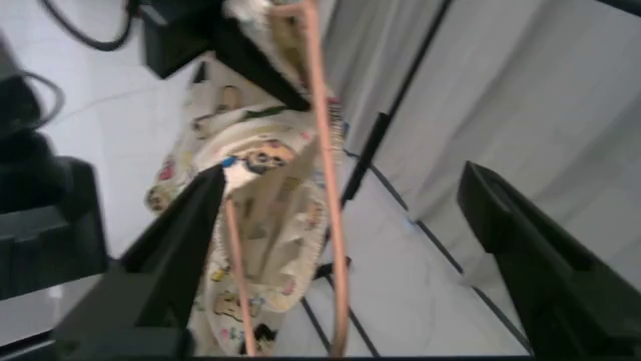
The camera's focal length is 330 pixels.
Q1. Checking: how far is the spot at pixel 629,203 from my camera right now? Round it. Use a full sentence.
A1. In this image, the depth of the spot at pixel 629,203 is roughly 101 centimetres.

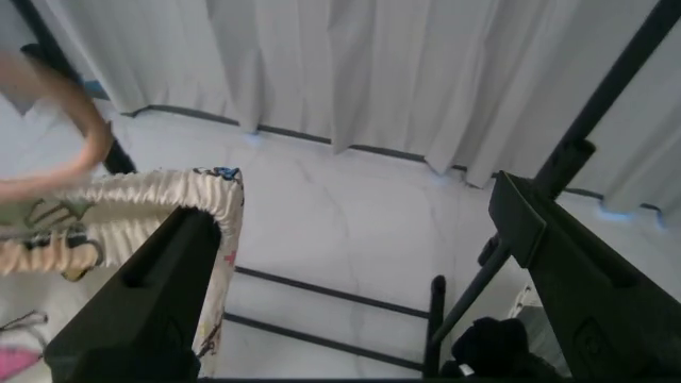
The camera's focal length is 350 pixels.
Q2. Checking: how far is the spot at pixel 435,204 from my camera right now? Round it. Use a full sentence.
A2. In this image, the depth of the spot at pixel 435,204 is roughly 126 centimetres.

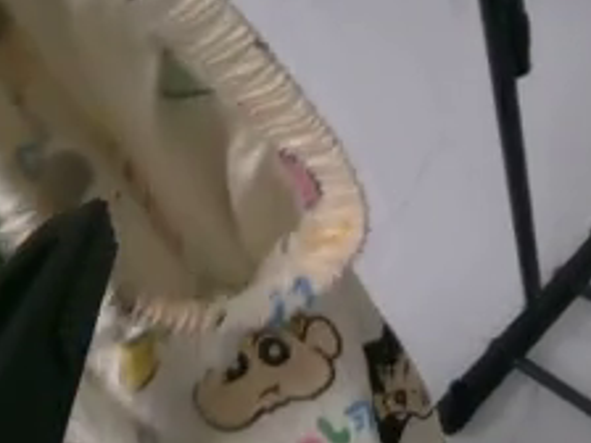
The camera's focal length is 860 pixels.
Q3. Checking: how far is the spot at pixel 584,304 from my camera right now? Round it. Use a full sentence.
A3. In this image, the depth of the spot at pixel 584,304 is roughly 116 centimetres.

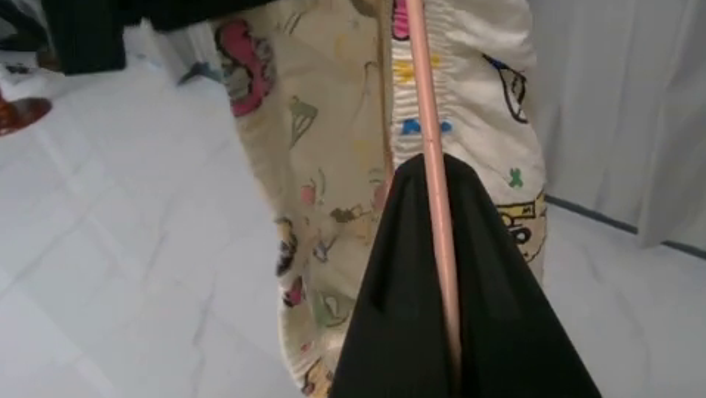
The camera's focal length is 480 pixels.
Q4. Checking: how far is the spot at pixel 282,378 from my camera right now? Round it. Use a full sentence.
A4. In this image, the depth of the spot at pixel 282,378 is roughly 125 centimetres.

